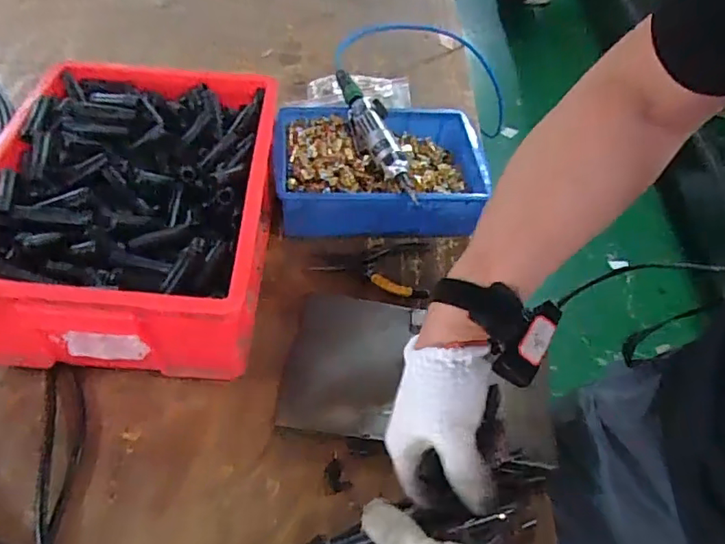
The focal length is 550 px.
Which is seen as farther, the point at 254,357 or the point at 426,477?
the point at 254,357

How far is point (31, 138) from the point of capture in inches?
25.03

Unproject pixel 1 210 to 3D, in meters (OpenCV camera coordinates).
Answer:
(-0.368, -0.062, 0.557)

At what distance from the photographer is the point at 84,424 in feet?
1.87

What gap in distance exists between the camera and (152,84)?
0.75 m

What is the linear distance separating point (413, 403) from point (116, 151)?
19.51 inches

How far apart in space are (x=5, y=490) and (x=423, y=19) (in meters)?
1.53

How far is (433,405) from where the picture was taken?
0.40 metres

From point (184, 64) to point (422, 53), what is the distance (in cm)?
48.1

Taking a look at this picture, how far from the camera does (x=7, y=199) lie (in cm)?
55.8

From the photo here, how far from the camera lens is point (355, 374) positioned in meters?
0.61

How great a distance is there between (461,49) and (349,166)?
60.5cm

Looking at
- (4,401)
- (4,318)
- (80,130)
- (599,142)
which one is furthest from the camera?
(80,130)

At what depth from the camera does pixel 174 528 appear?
50.8cm

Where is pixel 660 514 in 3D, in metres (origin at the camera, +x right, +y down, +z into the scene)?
(0.271, 0.221, 0.493)

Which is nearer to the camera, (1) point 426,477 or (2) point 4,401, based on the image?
(1) point 426,477

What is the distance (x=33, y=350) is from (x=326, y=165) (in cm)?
41.2

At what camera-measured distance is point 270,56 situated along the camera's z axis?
1.08 m

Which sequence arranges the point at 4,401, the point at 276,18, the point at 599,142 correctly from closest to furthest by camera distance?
the point at 599,142 < the point at 4,401 < the point at 276,18

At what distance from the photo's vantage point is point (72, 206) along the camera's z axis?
23.10 inches

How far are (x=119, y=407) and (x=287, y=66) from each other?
0.77 meters

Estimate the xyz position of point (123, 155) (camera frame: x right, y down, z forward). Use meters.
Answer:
(-0.296, -0.144, 0.678)

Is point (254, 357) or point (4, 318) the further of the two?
point (254, 357)
